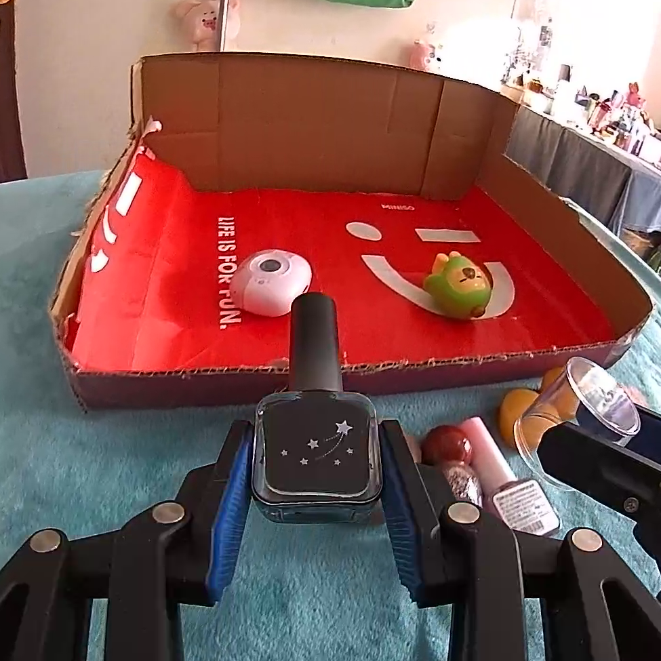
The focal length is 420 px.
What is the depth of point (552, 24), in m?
1.169
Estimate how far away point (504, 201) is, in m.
0.387
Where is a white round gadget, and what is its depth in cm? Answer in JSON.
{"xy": [266, 283], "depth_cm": 24.9}
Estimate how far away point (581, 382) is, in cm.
12.3
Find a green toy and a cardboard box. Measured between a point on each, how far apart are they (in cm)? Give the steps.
Green toy: pixel (457, 283), depth: about 26.7 cm
Cardboard box: pixel (247, 121), depth: about 35.0 cm
Gap in the image plane: about 22.4 cm
Depth gap = 35.0 - 26.7 = 8.3 cm
Straight-line distance = sqrt(gap in the image plane^2 + depth gap^2) = sqrt(22.4^2 + 8.3^2) = 23.9 cm
